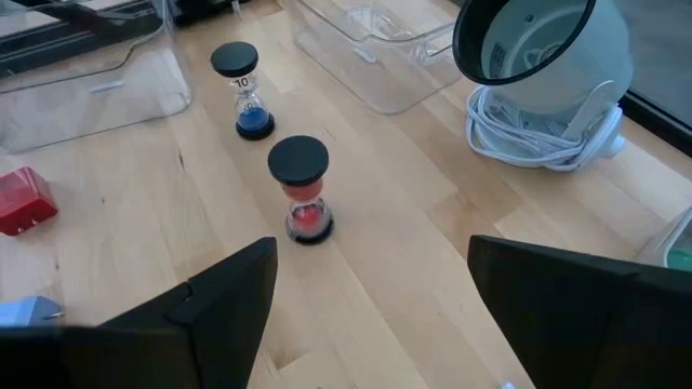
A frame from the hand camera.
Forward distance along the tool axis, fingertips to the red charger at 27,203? ~22 centimeters
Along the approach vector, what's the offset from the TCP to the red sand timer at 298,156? ~16 centimeters
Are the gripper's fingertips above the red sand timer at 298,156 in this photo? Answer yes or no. no
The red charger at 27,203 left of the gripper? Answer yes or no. yes
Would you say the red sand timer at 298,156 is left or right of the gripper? left
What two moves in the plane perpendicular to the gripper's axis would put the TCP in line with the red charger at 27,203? left 32 centimeters, down 7 centimeters
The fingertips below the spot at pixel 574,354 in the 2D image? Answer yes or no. no
